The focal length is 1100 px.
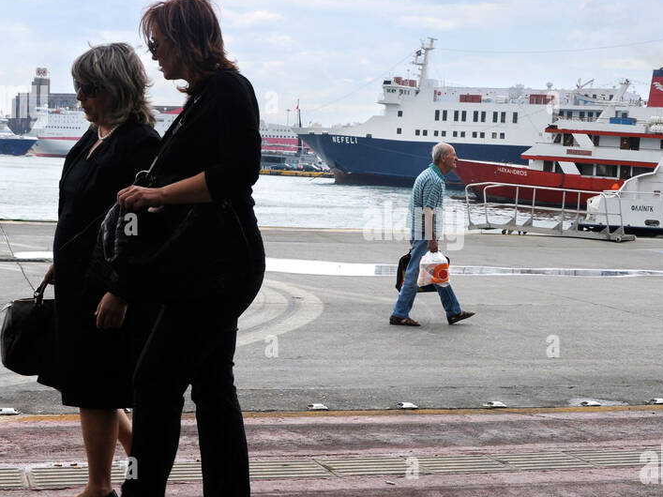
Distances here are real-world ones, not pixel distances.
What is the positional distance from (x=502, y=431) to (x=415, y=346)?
318 cm

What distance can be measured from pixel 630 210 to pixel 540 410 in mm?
32816

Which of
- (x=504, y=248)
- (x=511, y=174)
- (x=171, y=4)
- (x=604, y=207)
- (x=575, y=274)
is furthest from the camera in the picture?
(x=511, y=174)

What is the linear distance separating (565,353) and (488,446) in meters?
3.49

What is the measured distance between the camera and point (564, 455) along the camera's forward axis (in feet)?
18.4

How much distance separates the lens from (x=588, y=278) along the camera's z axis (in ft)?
52.8

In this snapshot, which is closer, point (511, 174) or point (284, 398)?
point (284, 398)

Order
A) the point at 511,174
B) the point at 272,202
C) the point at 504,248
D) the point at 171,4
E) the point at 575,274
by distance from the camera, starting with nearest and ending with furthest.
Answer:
1. the point at 171,4
2. the point at 575,274
3. the point at 504,248
4. the point at 511,174
5. the point at 272,202

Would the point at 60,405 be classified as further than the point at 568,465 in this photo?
Yes

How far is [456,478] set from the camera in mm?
5084

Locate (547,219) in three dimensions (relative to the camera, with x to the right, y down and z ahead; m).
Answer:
(10.41, -1.39, 52.72)

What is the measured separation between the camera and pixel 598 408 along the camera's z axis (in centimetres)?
687

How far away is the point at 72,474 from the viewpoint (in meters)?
5.05

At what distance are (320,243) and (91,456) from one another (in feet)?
54.0

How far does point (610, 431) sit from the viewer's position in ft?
20.4

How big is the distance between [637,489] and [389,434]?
1533 millimetres

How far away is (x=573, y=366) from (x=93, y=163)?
5335 mm

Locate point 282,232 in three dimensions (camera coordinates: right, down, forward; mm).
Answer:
(-996, -337, 22945)

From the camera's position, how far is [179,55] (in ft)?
12.3

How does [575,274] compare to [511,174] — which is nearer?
[575,274]

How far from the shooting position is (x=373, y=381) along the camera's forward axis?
25.1ft

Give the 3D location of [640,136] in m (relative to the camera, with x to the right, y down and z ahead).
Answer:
(16.23, -5.91, 57.20)

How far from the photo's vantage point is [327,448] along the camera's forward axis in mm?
5608
